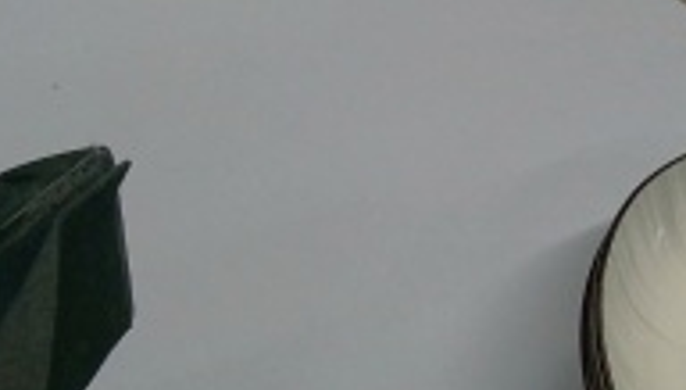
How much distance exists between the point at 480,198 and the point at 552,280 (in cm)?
3.8

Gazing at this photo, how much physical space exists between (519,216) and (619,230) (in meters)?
0.060

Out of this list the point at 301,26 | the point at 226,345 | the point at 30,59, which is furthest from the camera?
the point at 301,26

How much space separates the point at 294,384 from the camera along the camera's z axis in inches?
7.82

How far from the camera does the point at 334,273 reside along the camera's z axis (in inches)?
8.87

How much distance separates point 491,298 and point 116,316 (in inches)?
5.99

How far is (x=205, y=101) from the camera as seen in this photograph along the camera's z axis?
27.8 centimetres

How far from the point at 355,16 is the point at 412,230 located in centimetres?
12.5

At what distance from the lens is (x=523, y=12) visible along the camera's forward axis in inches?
13.50

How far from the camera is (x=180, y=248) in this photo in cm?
22.8

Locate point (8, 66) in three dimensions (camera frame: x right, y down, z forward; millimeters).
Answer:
(-117, -46, 283)

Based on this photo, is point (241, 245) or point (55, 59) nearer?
point (241, 245)

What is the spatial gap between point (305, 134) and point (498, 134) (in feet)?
0.229

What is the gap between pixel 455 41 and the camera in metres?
0.321

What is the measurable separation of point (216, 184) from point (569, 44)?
0.171 meters

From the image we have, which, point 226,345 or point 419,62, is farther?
point 419,62

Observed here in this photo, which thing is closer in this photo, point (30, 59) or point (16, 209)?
point (16, 209)

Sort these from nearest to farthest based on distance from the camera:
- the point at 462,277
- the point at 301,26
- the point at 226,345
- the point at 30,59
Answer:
the point at 226,345
the point at 462,277
the point at 30,59
the point at 301,26

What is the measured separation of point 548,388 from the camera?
0.203 metres

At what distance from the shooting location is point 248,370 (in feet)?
0.657

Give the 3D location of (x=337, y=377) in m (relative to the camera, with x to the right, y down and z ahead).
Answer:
(-0.001, 0.046, 0.201)

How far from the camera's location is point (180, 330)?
0.208 m

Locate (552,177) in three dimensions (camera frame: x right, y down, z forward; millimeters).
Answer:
(73, -6, 263)
